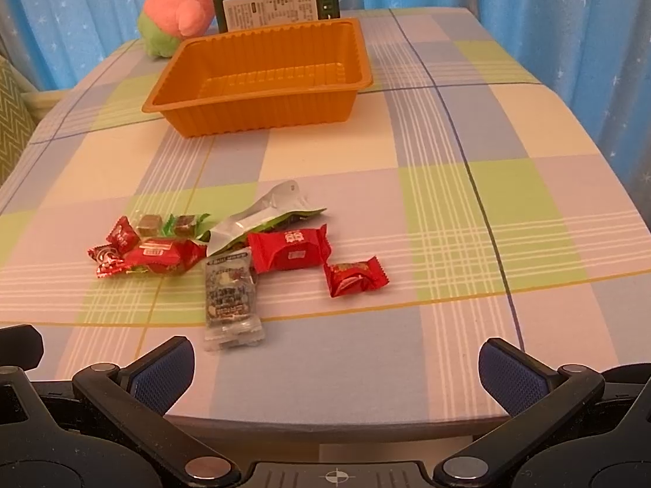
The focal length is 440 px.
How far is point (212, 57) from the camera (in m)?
0.616
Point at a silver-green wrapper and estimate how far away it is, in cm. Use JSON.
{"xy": [273, 212], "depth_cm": 38.7}
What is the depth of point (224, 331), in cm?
30.4
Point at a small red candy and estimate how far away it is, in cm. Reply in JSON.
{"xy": [355, 276], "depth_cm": 33.5}
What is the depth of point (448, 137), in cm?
48.4
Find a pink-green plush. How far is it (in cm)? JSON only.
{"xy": [173, 12], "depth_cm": 68.5}
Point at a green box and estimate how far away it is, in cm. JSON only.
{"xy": [276, 3], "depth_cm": 64.0}
